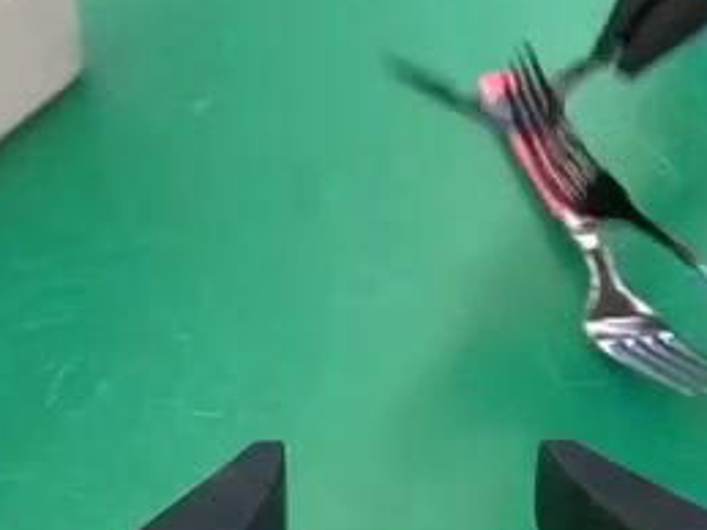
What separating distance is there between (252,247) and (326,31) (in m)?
0.15

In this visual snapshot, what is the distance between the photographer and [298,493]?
0.792 ft

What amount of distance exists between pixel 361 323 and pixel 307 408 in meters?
0.04

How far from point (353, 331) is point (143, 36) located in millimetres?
209

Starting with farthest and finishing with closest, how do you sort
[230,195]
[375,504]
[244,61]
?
1. [244,61]
2. [230,195]
3. [375,504]

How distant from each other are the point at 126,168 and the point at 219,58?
8.5cm

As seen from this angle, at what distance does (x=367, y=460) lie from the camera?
24.9cm

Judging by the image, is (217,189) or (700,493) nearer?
(700,493)

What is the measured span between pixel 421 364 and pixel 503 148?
0.12 m

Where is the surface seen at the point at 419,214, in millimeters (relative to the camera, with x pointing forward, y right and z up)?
(327, 24, 18)

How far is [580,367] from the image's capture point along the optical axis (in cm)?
27.6

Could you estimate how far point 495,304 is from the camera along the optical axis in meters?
0.29

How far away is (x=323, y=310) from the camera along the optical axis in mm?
292

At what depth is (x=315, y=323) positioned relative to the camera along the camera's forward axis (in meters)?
0.29

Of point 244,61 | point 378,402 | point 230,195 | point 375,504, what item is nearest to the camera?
point 375,504

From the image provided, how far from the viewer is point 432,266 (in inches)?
12.12

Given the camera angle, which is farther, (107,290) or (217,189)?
(217,189)

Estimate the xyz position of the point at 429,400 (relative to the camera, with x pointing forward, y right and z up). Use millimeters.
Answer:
(266, 23, -41)

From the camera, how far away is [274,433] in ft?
0.84

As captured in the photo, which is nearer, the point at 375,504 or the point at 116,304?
the point at 375,504

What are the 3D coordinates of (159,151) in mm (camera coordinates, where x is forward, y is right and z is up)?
(353, -77, 44)

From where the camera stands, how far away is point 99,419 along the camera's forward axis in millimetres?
258
